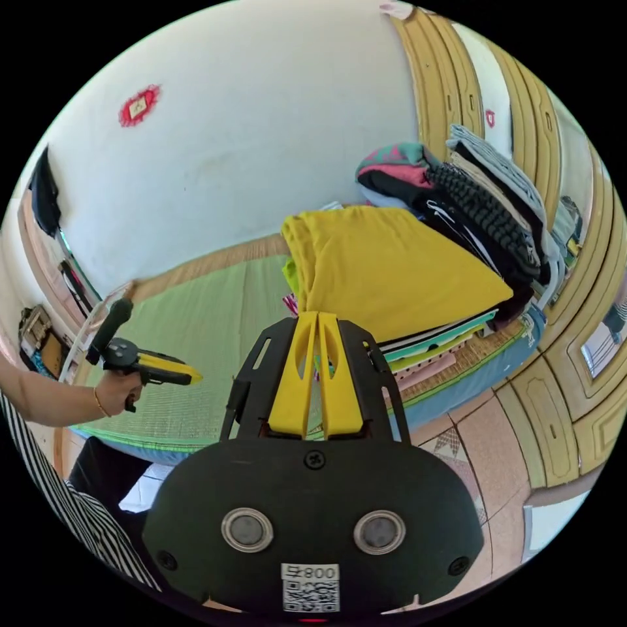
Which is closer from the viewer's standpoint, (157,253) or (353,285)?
(353,285)

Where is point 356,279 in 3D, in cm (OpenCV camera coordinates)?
(6.2, -5.7, 27.0)

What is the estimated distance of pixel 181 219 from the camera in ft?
2.77

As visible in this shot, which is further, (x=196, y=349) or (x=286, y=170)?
(x=286, y=170)

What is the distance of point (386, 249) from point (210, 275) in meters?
0.84

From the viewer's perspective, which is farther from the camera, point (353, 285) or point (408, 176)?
point (408, 176)

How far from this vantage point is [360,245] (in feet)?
1.05

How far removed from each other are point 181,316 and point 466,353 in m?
1.02

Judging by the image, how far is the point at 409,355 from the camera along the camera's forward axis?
303mm

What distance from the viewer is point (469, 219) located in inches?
16.88

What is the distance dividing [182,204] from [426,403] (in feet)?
4.70

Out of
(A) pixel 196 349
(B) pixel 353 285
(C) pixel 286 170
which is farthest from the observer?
(C) pixel 286 170

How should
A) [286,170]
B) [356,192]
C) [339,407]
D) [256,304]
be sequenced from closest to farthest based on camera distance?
[339,407], [256,304], [286,170], [356,192]

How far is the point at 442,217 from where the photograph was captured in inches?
20.32

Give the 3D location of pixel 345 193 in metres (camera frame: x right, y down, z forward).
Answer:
(0.192, -0.804, 1.027)

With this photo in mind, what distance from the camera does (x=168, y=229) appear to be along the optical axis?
0.85m

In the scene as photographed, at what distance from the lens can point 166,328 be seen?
0.61 m

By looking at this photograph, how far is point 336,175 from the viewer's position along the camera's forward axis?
92.9 cm

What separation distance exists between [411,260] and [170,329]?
842 mm

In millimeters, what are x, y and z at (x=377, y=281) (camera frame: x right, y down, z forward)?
(95, -56, 272)

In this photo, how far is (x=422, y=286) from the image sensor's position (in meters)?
0.27

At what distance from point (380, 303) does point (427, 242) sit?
0.25 metres

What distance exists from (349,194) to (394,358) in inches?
45.36
